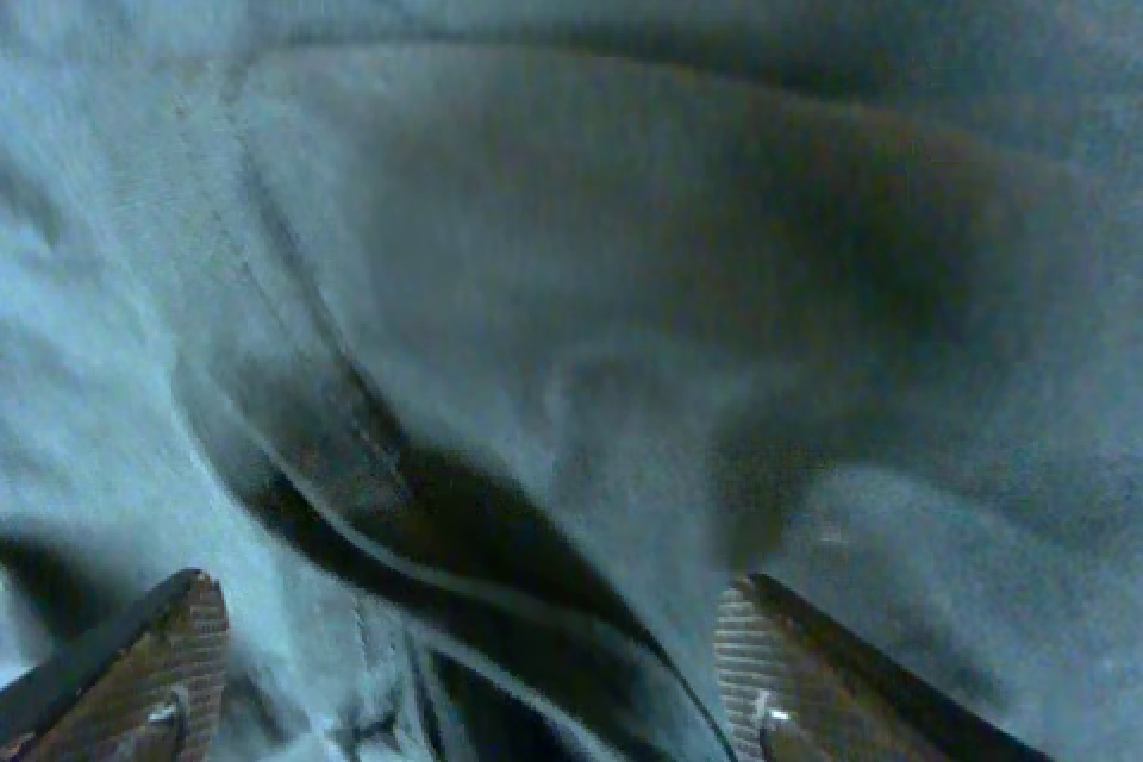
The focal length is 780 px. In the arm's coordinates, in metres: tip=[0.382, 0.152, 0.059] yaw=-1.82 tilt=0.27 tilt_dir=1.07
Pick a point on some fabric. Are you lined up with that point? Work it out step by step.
Fabric: at (489, 270)
Where the gripper would land: (522, 473)
Error right in the picture ≈ -0.006 m
Error up in the picture ≈ 0.033 m
Picture right, in the arm's axes = (cos(yaw), sin(yaw)) = (cos(-1.82), sin(-1.82)) = (-0.247, -0.969)
Picture up, in the arm's axes = (-sin(yaw), cos(yaw)) = (0.969, -0.247)
Move = error right * picture right + error up * picture up = -0.006 * (-0.247, -0.969) + 0.033 * (0.969, -0.247) = (0.033, -0.002) m
New position = tip + move = (0.382, 0.152) + (0.033, -0.002) = (0.415, 0.150) m
Length of the move = sqrt(0.033^2 + (-0.002)^2) = 0.033 m
Lined up (within 0.02 m)? 0.033 >= 0.02, so no
